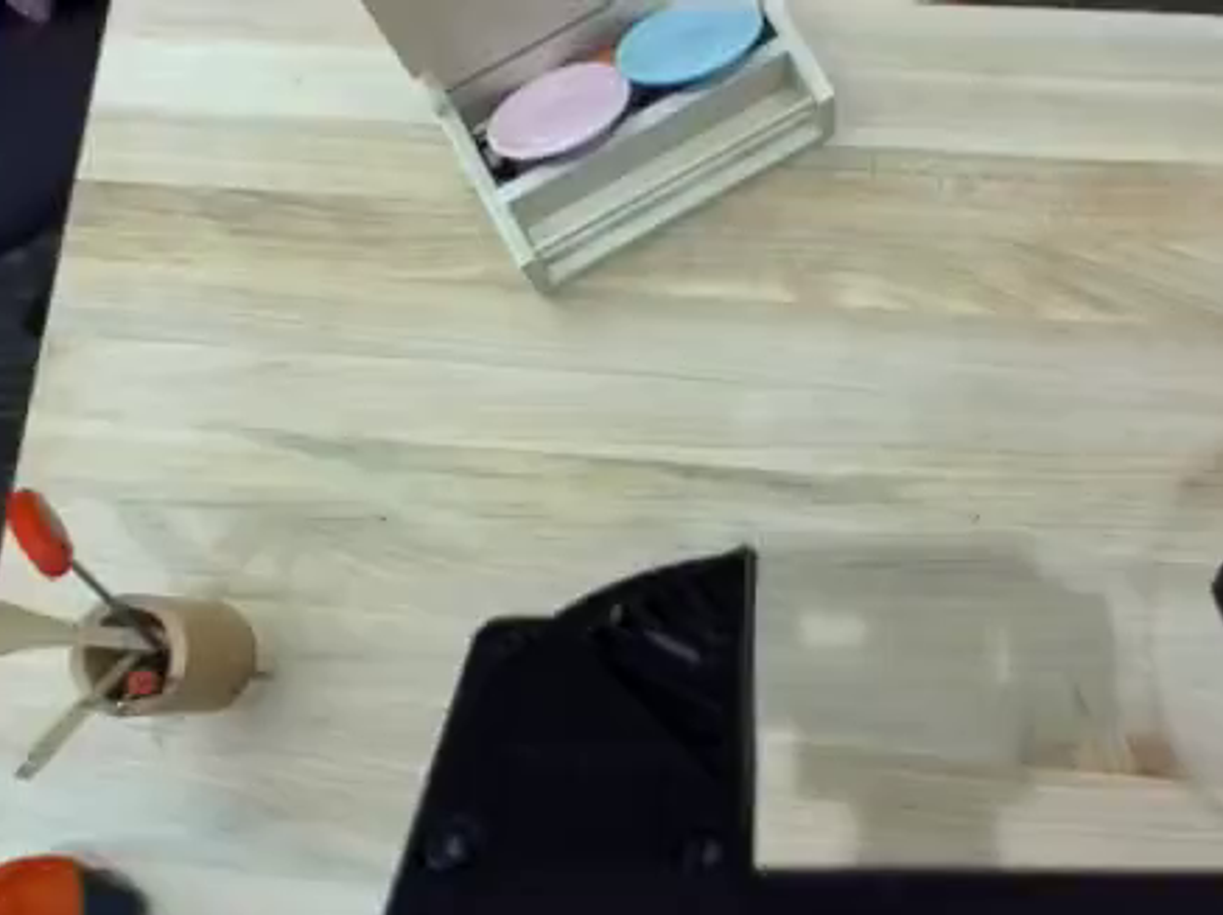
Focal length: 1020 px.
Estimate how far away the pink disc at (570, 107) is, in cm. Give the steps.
Actual size ~ 8.1 cm
Opposite edges: (488, 149), (625, 80)
Apparent size = sqrt((625 - 488)**2 + (149 - 80)**2) = 153 px
Distance = focal length * actual size / apparent size = 1020 * 8.1 / 153 = 54.0 cm
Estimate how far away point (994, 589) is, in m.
0.518
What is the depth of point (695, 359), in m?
0.549
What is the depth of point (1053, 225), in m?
0.546
